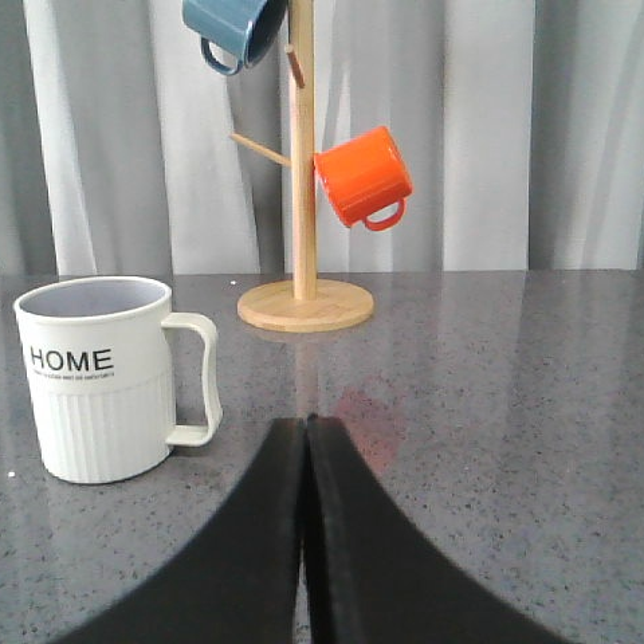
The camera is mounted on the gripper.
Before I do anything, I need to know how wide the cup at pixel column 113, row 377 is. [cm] 10.0
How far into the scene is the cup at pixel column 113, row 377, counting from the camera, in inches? 13.5
